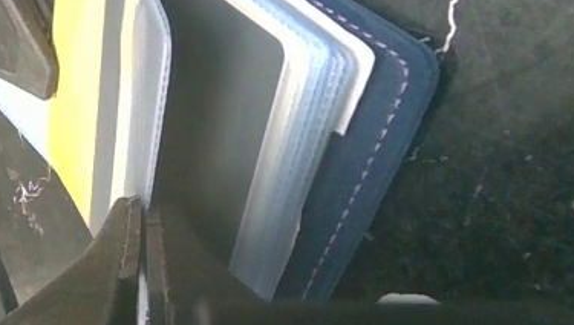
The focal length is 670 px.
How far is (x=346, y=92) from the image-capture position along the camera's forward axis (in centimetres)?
11.4

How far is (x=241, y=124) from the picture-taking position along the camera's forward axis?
132mm

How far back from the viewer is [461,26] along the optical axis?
0.106m

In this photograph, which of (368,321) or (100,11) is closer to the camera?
(368,321)

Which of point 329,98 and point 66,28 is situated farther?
point 66,28

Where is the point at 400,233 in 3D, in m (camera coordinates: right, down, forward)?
(0.019, 0.012, 0.123)

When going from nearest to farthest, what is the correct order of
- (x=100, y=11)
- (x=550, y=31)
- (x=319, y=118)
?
(x=550, y=31) < (x=319, y=118) < (x=100, y=11)

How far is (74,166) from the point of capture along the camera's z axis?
17.6 centimetres

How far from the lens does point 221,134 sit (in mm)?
137

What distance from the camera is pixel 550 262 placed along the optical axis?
0.105 meters

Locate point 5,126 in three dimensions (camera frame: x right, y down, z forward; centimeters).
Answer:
(-11.5, -1.4, 25.6)

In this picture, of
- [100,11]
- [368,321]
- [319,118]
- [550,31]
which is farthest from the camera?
[100,11]

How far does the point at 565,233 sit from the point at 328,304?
0.250 ft

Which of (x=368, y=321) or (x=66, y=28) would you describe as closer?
(x=368, y=321)

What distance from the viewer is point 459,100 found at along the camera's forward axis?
0.109 meters

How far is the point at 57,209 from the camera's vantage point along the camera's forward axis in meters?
0.231

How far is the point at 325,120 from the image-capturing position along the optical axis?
11.8 cm

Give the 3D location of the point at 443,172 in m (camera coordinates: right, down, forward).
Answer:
(0.024, 0.001, 0.114)

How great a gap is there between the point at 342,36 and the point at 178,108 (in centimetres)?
4.9

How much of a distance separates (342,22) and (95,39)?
70 millimetres

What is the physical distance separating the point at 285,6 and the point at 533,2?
40 mm

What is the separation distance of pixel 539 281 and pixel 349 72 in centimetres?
4.2
